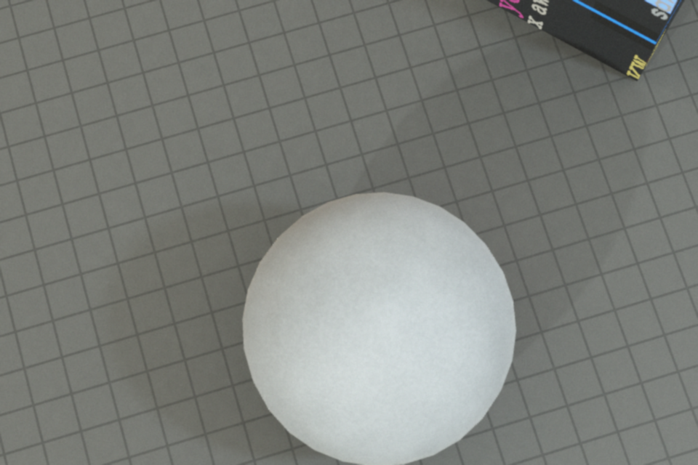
What depth would a depth sensor at the camera report for point (424, 215) in centimeters?
34.4 cm

Figure out whether point (511, 421) or the ball at (379, 329) is nearer the camera.
the ball at (379, 329)

What is the depth value of point (259, 381) in centimeters?
34.7 cm

